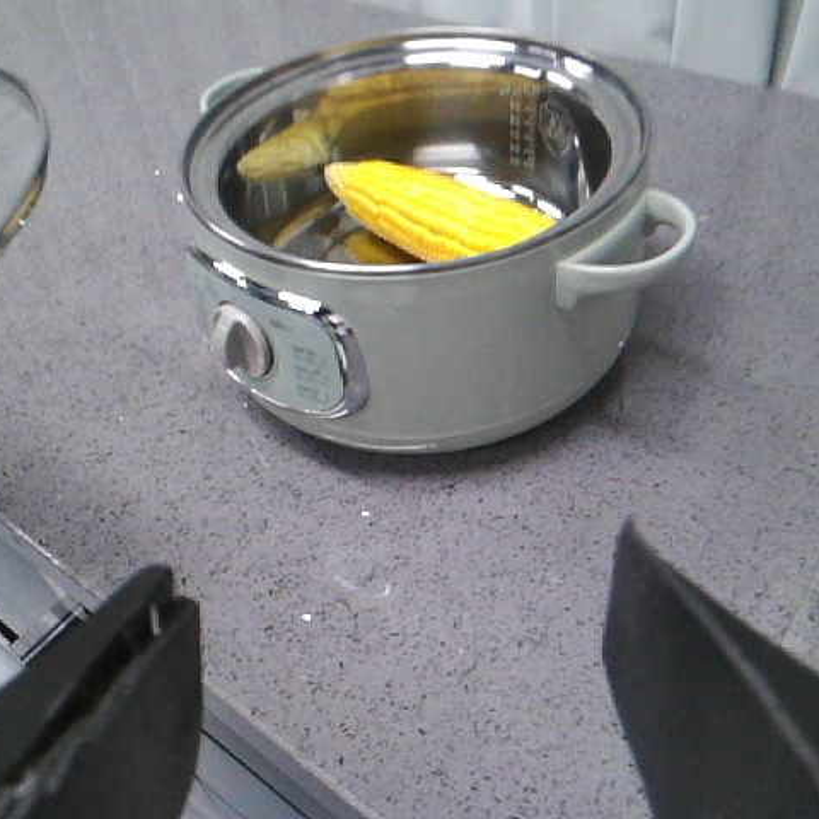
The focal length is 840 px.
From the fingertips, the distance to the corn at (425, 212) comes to fifteen inches.
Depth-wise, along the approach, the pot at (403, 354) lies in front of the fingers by ten inches.
